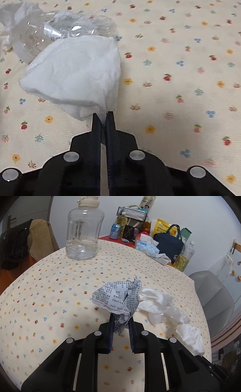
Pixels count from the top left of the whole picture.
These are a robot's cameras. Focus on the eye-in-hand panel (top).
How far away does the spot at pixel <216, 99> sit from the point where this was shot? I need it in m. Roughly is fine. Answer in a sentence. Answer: Along the camera's viewing axis, the spot at pixel <216, 99> is 0.17m out.
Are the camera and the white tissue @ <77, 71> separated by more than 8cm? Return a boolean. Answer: true
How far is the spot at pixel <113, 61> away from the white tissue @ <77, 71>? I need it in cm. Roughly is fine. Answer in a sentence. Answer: The vector from the spot at pixel <113, 61> to the white tissue @ <77, 71> has a length of 3cm.
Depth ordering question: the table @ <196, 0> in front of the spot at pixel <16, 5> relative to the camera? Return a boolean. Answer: false
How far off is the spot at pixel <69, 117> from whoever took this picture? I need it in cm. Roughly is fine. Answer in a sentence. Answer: The estimated depth of the spot at pixel <69, 117> from the camera is 17cm.
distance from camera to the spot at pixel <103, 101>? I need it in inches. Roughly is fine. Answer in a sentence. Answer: In camera coordinates, the spot at pixel <103, 101> has a depth of 5in.
